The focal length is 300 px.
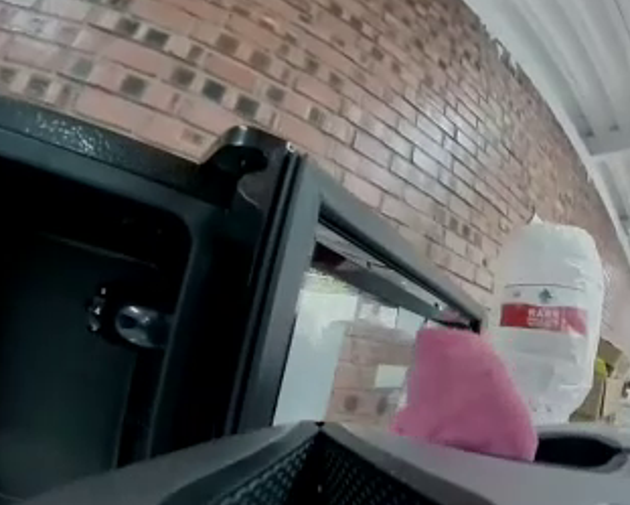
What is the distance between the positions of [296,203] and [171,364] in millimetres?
112

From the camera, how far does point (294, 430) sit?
97mm

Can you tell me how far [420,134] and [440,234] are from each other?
0.296 metres

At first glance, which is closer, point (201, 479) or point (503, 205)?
point (201, 479)

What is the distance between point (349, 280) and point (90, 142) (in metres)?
0.176

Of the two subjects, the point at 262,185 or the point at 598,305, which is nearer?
the point at 262,185

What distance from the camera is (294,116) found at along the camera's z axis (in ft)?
2.089

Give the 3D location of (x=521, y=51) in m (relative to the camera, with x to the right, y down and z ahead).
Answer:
(1.182, -1.180, 1.412)

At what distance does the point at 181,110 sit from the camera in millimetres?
520

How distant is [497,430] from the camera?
11.7cm

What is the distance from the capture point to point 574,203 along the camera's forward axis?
1621 mm

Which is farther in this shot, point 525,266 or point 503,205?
point 503,205

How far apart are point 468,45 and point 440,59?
298 millimetres

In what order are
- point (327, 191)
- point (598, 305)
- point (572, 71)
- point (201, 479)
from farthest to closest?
point (572, 71) → point (598, 305) → point (327, 191) → point (201, 479)

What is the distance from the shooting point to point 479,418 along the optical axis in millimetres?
122

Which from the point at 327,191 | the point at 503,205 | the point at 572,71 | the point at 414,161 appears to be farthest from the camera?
the point at 572,71

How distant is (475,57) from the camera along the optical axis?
1.079 metres

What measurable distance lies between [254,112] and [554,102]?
2039 mm

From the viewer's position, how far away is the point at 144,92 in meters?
0.489

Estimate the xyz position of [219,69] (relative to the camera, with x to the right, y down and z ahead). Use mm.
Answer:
(-190, -370, 559)

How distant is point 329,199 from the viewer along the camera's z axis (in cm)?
14.5

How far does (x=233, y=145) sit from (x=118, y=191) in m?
0.070

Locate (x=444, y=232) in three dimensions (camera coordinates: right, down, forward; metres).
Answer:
(0.386, -0.063, 0.872)
